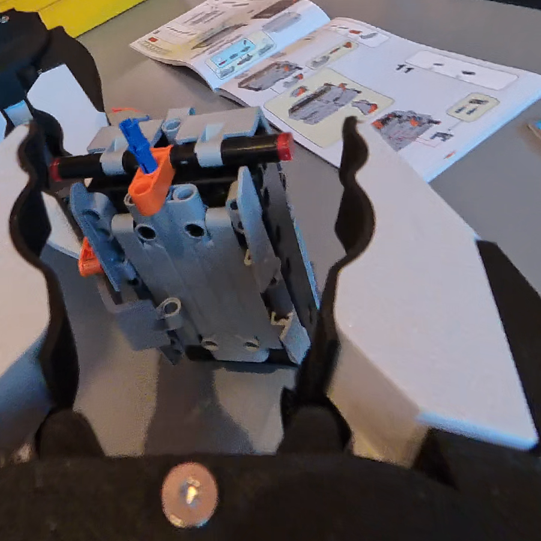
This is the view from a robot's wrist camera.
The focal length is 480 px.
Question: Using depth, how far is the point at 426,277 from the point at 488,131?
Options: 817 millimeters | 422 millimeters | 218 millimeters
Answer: 218 millimeters

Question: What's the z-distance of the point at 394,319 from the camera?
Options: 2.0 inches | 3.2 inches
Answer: 3.2 inches

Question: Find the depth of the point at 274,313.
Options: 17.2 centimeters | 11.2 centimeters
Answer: 17.2 centimeters

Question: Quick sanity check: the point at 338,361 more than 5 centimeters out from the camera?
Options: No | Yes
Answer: Yes

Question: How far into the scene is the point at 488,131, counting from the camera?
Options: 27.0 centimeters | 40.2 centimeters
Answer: 27.0 centimeters

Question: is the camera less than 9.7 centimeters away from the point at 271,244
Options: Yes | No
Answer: No

